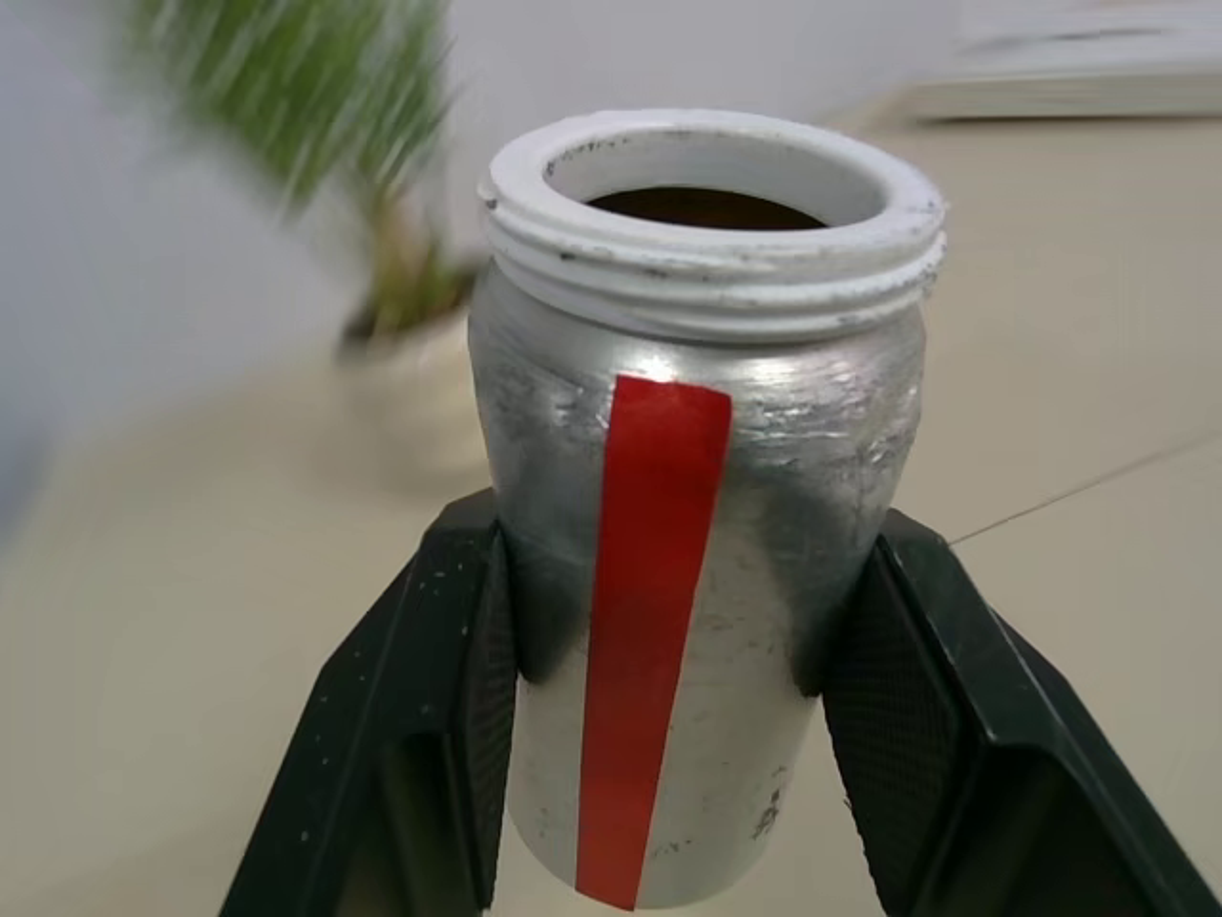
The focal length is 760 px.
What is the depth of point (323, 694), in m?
0.062
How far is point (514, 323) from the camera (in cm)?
6.4
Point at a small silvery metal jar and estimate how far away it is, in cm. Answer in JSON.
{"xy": [697, 392], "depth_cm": 5.9}
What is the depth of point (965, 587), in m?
0.071
